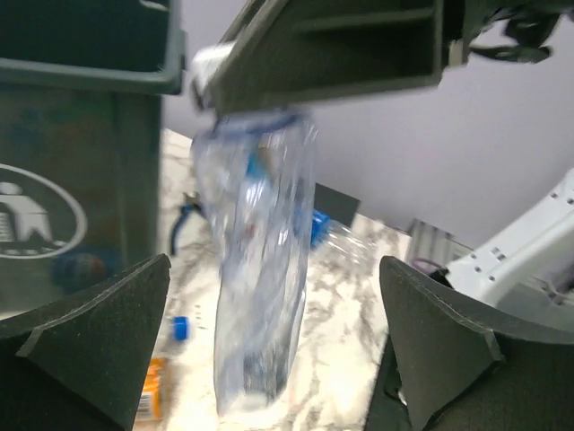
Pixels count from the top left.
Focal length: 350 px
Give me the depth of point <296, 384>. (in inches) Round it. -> ~18 inches.
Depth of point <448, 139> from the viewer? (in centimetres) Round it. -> ~64 centimetres.
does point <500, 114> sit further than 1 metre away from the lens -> No.
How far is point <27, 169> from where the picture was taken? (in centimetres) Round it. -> ~30 centimetres.
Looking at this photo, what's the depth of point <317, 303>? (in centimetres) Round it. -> ~57 centimetres.
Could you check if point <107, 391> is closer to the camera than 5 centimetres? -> No.
